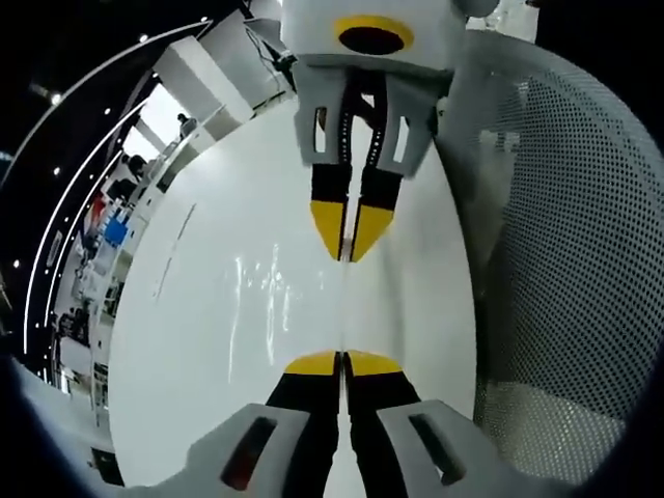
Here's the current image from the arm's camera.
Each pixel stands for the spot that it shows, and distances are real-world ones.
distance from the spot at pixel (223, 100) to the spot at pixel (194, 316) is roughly 421.1 centimeters
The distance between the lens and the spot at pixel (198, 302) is 29.4 centimeters.
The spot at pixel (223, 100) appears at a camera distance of 284.8 centimeters.
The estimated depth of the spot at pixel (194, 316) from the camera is 28.3 centimeters.
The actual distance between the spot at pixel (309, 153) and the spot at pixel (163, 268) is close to 53.8 centimeters.
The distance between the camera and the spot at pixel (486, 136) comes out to 14.8 centimeters.
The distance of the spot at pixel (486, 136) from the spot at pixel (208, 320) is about 40.0 centimeters.
